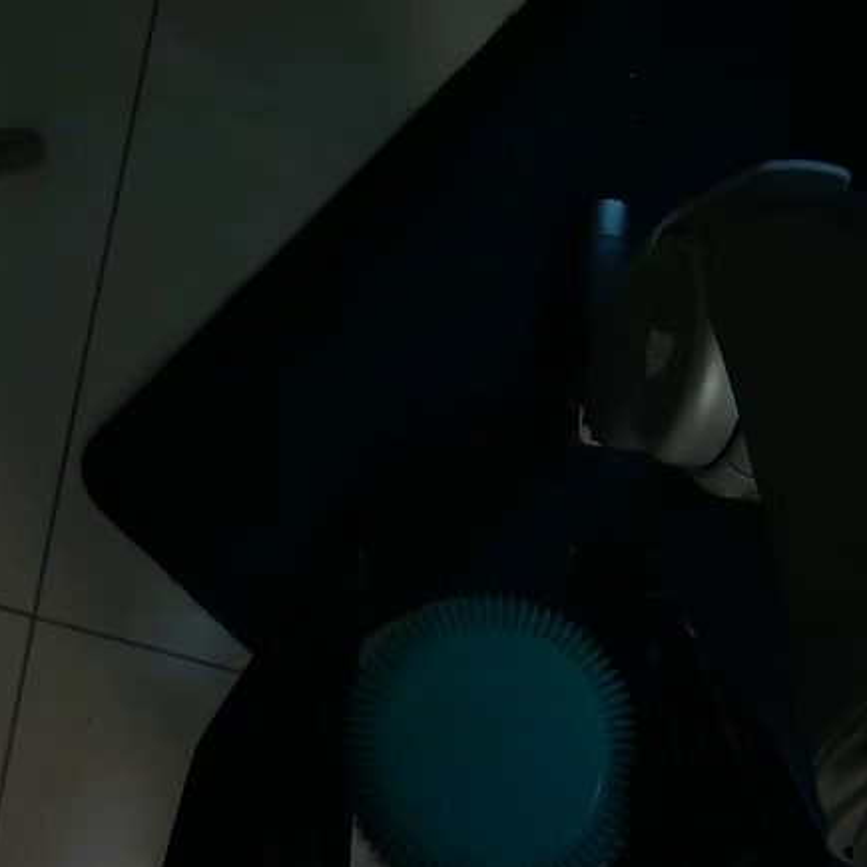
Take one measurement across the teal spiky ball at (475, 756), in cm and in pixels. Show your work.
Actual span ≈ 2.7 cm
Endpoints: (349, 756), (628, 756)
Span in the image = 628 - 349 = 279 px
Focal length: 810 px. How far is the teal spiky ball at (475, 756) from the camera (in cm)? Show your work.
Distance = focal length · actual span / span in the image = 810 · 2.7 / 279 = 7.8 cm
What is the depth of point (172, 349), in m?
0.573
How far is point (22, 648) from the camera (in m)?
0.611
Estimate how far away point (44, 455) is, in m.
0.584
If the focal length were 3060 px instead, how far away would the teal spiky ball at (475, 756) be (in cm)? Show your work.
Distance = focal length · actual span / span in the image = 3060 · 2.7 / 279 = 29.6 cm
